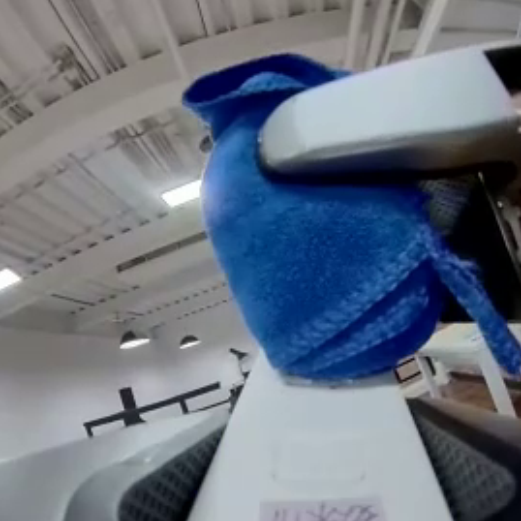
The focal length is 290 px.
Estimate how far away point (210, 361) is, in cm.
447.0
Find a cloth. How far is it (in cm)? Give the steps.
Position in the image: (339, 274)
Opposite edges: (238, 301), (417, 188)
Size in pixels = √((417 - 238)² + (301 - 188)²) = 212 px
Real size ≈ 7.6 cm
Distance = focal length · real size / size in pixels = 290 · 7.6 / 212 = 10.4 cm
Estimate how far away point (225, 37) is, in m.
1.50
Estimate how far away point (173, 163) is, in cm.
248.7
